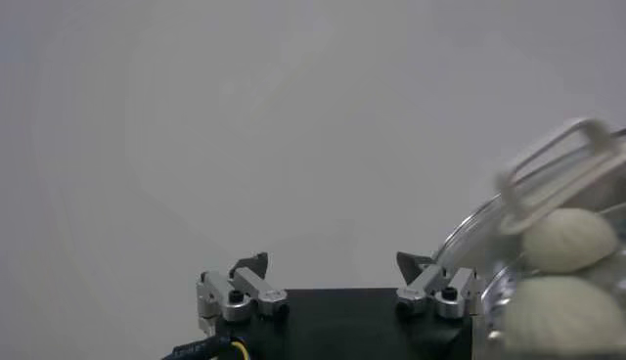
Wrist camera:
**Question:** the depth at the handle seen at x=562, y=166? Answer in mm. Digits only.
**Answer:** 350

**Question:** Can you see whether the point at x=516, y=67 or the point at x=559, y=251 is farther from the camera?
**Answer:** point at x=516, y=67

**Question:** Checking: how far is the point at x=104, y=182 from my camera right now? Answer in mm. Digits only.
**Answer:** 614

**Question:** Is it more than 1000 mm from the camera to the point at x=180, y=166?
**Answer:** nope

